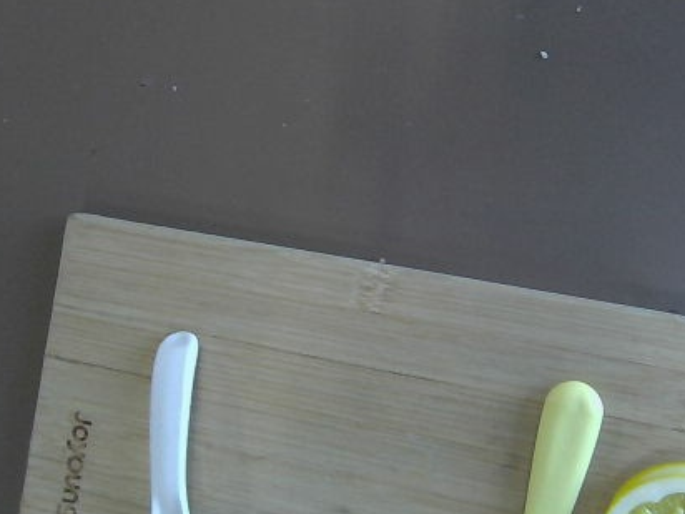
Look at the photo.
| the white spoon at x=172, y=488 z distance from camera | 32 cm. |
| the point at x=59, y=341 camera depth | 36 cm. |
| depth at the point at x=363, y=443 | 32 cm. |
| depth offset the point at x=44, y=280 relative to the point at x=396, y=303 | 6 cm. |
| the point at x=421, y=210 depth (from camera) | 33 cm. |
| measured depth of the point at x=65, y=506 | 35 cm. |
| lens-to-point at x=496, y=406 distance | 31 cm. |
